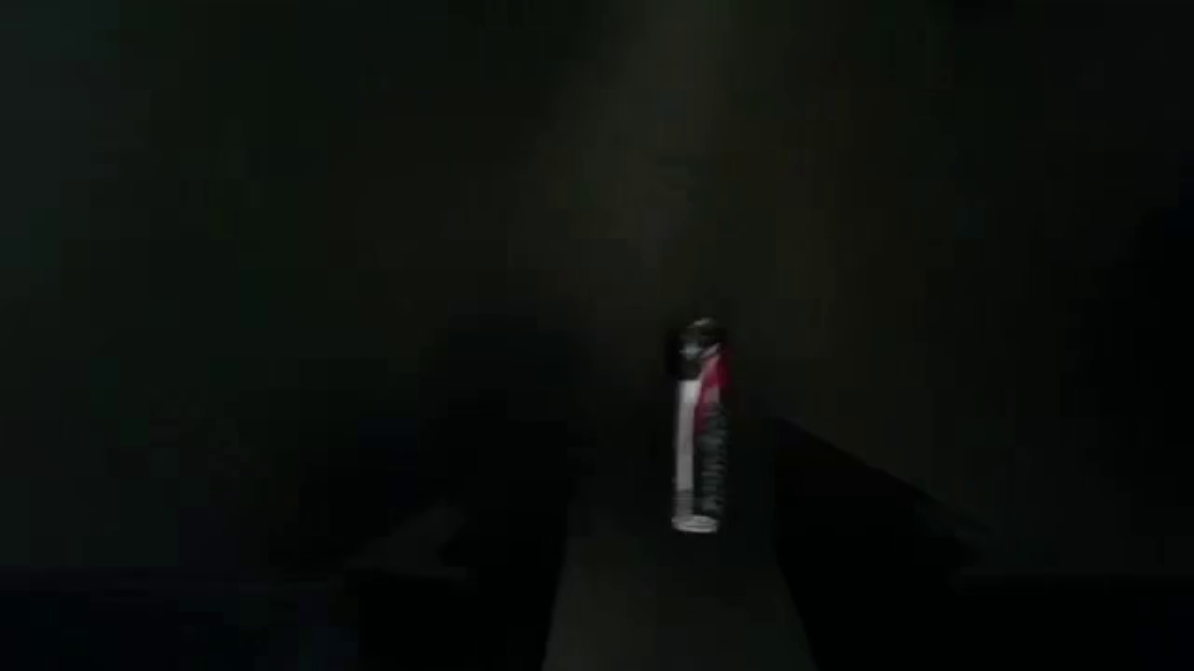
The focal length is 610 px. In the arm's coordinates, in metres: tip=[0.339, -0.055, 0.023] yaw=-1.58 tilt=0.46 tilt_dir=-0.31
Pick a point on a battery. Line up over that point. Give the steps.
Battery: at (702, 429)
Where the gripper would land: (631, 437)
Gap right in the picture ≈ 0.015 m
Gap up in the picture ≈ 0.001 m
Picture right, in the arm's axes = (cos(yaw), sin(yaw)) = (cos(-1.58), sin(-1.58)) = (-0.009, -1.000)
Picture up, in the arm's axes = (-sin(yaw), cos(yaw)) = (1.000, -0.009)
Move = gap right × picture right + gap up × picture up = 0.015 × (-0.009, -1.000) + 0.001 × (1.000, -0.009) = (0.001, -0.015) m
New position = tip + move = (0.339, -0.055) + (0.001, -0.015) = (0.340, -0.070) m
Distance to move = √(0.001² + (-0.015)²) = 0.015 m
Lined up to begin with (within 0.02 m)? 0.015 < 0.02, so yes
